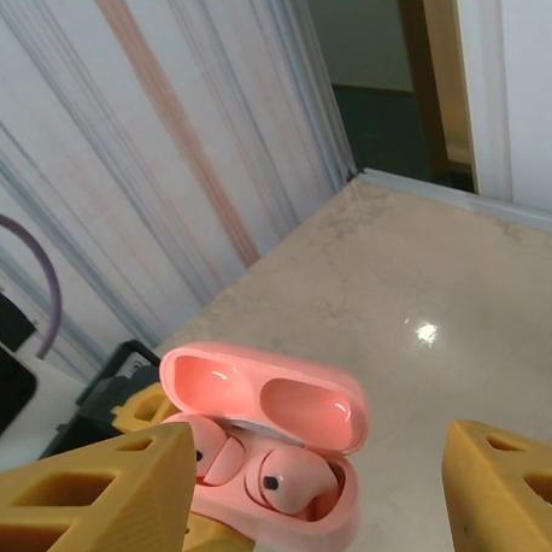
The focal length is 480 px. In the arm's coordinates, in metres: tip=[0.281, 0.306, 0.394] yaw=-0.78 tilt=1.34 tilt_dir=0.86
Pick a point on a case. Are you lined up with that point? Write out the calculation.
Case: pixel (297, 529)
Going straight down, the gripper lands at: (359, 508)
Gap right in the picture: about -0.014 m
Gap up in the picture: about -0.004 m
Picture right, in the arm's axes = (cos(yaw), sin(yaw)) = (cos(-0.78), sin(-0.78)) = (0.711, -0.703)
Picture up, in the arm's axes = (-sin(yaw), cos(yaw)) = (0.703, 0.711)
Move = gap right * picture right + gap up * picture up = -0.014 * (0.711, -0.703) + (-0.004) * (0.703, 0.711) = (-0.013, 0.007) m
New position = tip + move = (0.281, 0.306) + (-0.013, 0.007) = (0.268, 0.313) m
Distance to move = sqrt((-0.013)^2 + 0.007^2) = 0.015 m
Lined up (within 0.02 m)? 0.015 < 0.02, so yes
